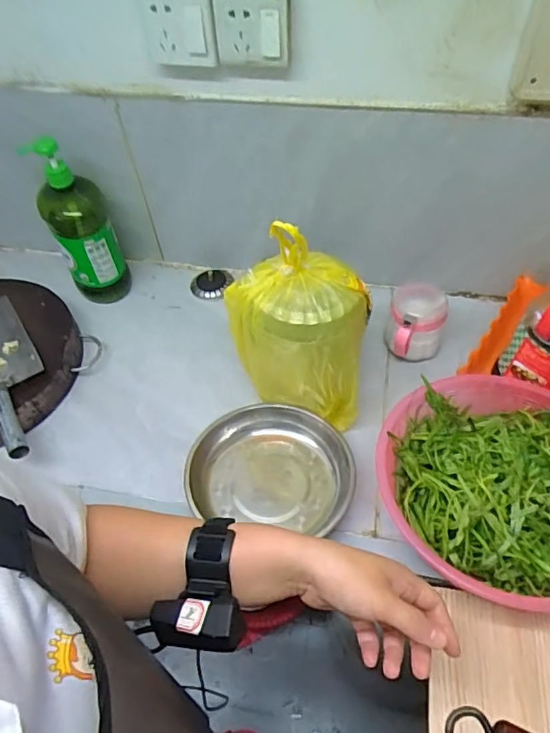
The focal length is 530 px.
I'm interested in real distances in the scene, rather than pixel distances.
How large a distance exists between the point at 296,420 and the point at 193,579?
0.337 metres

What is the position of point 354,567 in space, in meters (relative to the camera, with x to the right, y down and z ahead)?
(0.062, 0.158, 0.415)

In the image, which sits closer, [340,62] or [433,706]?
[433,706]

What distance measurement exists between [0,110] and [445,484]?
842 millimetres

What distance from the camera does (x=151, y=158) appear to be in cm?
82.5

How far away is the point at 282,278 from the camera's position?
2.047 feet

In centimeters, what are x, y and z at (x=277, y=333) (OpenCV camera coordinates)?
(0.3, -3.9, 62.2)

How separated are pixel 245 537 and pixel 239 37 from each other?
1.869ft

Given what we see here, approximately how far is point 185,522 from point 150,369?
452 mm

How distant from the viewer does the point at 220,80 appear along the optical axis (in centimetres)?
70.2

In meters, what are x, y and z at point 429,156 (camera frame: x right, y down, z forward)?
(0.212, -0.288, 0.720)

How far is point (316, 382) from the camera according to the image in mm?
670

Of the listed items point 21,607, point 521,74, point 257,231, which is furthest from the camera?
point 257,231

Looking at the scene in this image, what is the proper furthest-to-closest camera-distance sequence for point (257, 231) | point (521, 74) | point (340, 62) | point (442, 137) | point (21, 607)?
point (257, 231) → point (340, 62) → point (442, 137) → point (521, 74) → point (21, 607)

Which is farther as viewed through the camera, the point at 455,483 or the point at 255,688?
the point at 255,688

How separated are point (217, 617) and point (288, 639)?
3.545 ft

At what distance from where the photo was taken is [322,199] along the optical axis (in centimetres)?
82.1

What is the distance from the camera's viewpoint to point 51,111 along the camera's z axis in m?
0.794

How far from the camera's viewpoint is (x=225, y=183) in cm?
84.2

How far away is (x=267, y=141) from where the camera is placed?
76.5cm

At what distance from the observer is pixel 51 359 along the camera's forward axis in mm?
819

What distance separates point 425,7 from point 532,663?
77.4cm

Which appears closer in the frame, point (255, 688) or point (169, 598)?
point (169, 598)
